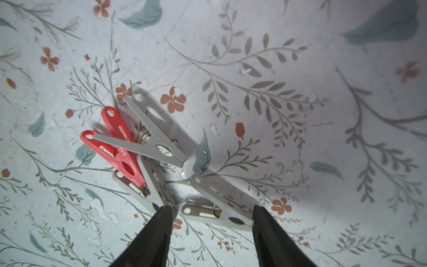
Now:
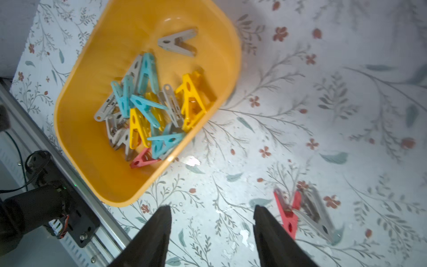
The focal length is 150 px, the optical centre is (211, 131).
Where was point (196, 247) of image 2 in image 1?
[58, 248]
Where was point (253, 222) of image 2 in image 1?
[97, 184]
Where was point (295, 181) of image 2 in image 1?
[112, 91]
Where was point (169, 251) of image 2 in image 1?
[34, 265]
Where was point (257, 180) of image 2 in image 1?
[67, 115]
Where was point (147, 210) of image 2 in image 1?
out of view
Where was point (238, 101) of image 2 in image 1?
out of view
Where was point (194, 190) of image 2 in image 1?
[7, 171]
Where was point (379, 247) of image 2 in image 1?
[260, 146]
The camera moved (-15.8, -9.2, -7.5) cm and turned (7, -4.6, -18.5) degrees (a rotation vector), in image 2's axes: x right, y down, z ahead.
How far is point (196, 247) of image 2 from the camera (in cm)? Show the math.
In image 1: (58, 248)
Lens distortion: small, but non-square pixels can throw off triangulation
Depth ≈ 23.5 cm
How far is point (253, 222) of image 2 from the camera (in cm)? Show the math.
In image 1: (97, 184)
Lens distortion: small, but non-square pixels can throw off triangulation
Depth ≈ 20.8 cm
